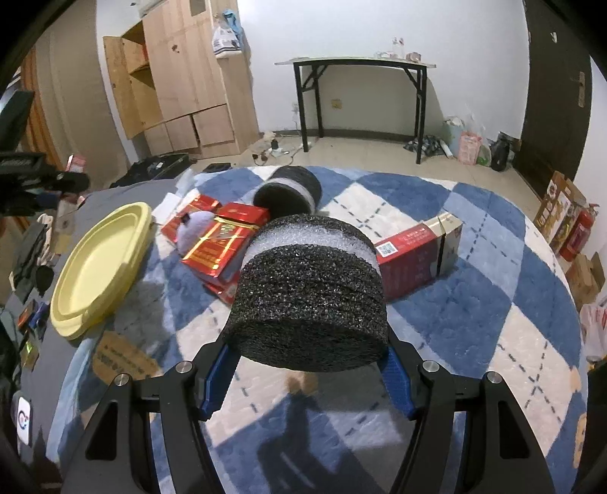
Query: Measure the straight-line distance from the spot at pixel (424, 186) to the spot at pixel (374, 139). Give it in cm. Use a full sentence.
Result: The 3D distance between the spot at pixel (424, 186) and the spot at pixel (374, 139) comes to 199.2 cm.
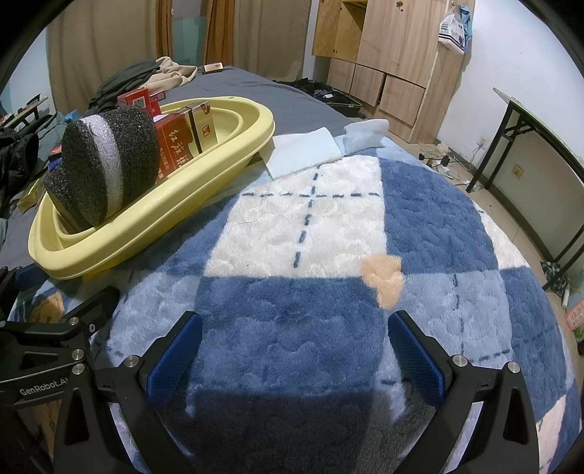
Query: Measure the straight-line distance from the spot at pixel (276, 354) to the spot at pixel (315, 59). Give it in cm. Use a full sentence.
Result: The 3D distance between the spot at pixel (276, 354) and the spot at pixel (315, 59) comes to 275.1 cm.
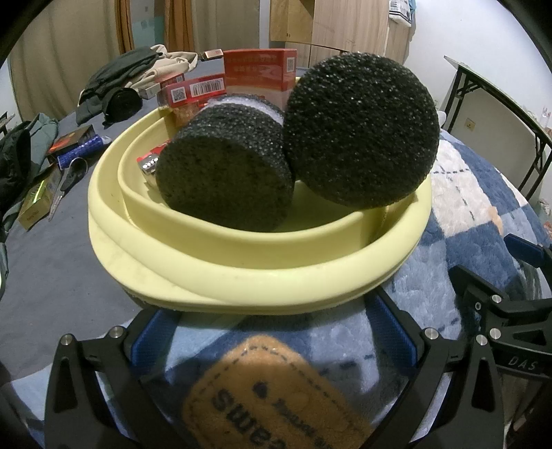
Query: Measure the straight-line distance from the spot at pixel (292, 300) to the spot at pixel (451, 212). Give it in cm. Use a full sentence.
Result: The 3D distance between the spot at pixel (292, 300) and the spot at pixel (451, 212) comes to 14.8 cm.
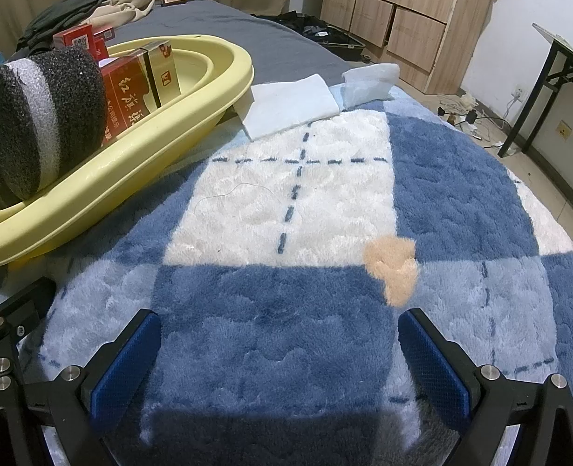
Query: Measure the straight-line distance from the spot at pixel (466, 87) to the spot at pixel (234, 425). Give it in cm. Use a full sentence.
Result: The 3D distance between the spot at pixel (466, 87) and the spot at pixel (234, 425) comes to 234.6 cm.
